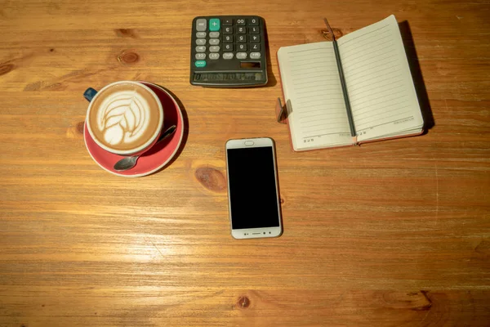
Is the pen on notebook near (x=341, y=79) less than 420 mm from the camera? Yes or no? -> No
What distance separates the red saucer near (x=152, y=154) from the coffee cup near (x=124, y=117)? -> ~74 mm
how far away is the open notebook near (x=361, y=96) from the pen on notebook near (x=341, y=79) -> ~41 mm
How far would I have to move to get from the spot at pixel (x=385, y=93) to the smartphone near (x=253, y=188) in a straight line? -> ~241 mm
i need the depth for the open notebook near (x=361, y=96) -> ~669 mm
How far away from the viewer does the smartphone near (x=253, y=188) sit? -> ~670 mm
Tell me how far into the scene the red saucer near (x=152, y=154) sits, measured from the camera. -> ~664 mm
